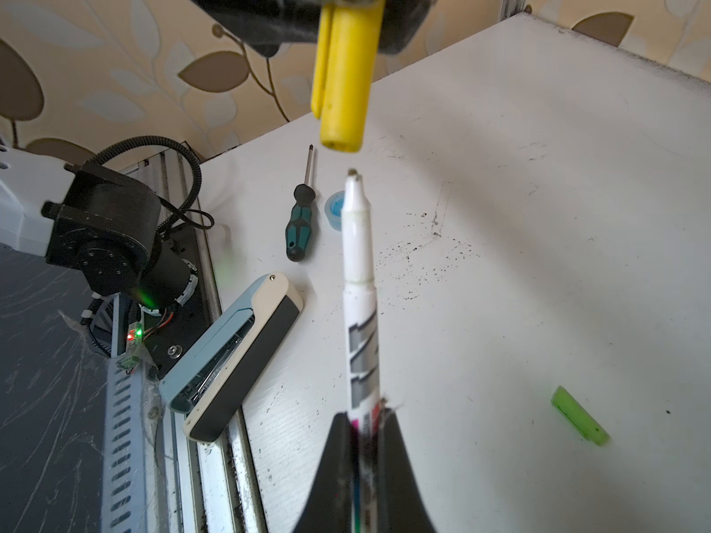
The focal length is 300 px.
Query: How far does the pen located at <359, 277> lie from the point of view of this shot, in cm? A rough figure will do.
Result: ~9 centimetres.
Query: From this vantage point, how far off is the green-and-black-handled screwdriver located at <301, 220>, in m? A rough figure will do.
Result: ~0.36 metres.
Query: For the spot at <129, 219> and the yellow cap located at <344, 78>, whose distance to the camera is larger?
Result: The spot at <129, 219>.
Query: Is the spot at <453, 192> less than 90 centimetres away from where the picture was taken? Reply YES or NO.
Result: YES.
